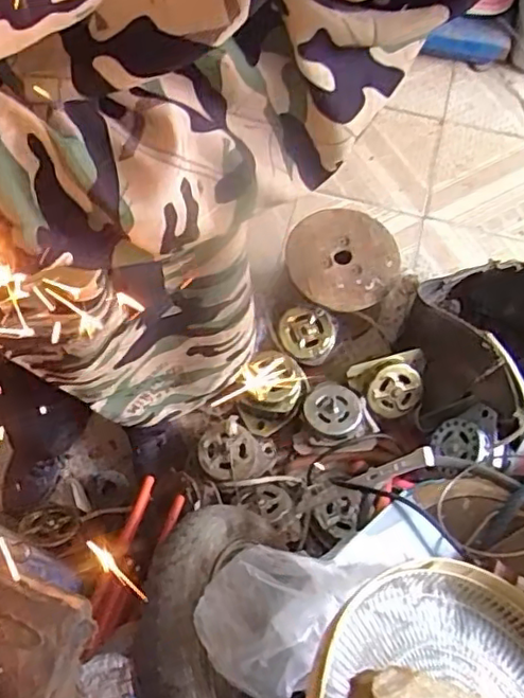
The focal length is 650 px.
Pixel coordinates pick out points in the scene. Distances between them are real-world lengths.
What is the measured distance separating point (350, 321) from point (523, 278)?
0.366m

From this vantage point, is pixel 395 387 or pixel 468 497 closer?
pixel 468 497

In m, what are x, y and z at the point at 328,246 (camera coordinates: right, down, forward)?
(0.136, -0.215, 1.361)

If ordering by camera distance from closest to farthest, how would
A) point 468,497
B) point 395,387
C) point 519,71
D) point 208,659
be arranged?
point 208,659 < point 468,497 < point 395,387 < point 519,71

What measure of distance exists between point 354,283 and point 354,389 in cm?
21.4

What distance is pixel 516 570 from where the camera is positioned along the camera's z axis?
0.892 meters

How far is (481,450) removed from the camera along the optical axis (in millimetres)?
1190

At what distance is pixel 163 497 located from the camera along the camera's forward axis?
1172 mm

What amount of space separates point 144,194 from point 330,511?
99.7 cm

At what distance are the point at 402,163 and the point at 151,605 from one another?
125.8cm

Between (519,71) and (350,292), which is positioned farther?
(519,71)

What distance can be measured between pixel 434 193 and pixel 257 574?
1.134 meters

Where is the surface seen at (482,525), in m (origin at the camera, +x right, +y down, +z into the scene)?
(0.312, 0.252, 0.954)

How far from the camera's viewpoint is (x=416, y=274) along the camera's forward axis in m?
1.559

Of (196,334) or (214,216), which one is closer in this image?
(214,216)

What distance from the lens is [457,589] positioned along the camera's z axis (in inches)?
34.72

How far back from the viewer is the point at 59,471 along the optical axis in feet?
4.261

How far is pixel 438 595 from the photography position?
2.842 ft

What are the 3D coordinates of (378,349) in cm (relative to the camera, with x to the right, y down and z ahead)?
(25.1, -0.1, 143.8)

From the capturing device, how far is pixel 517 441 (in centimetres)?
122.7

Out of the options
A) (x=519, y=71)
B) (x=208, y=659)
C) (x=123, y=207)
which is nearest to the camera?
(x=123, y=207)

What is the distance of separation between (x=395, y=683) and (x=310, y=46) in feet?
1.602

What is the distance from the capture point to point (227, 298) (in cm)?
63.2
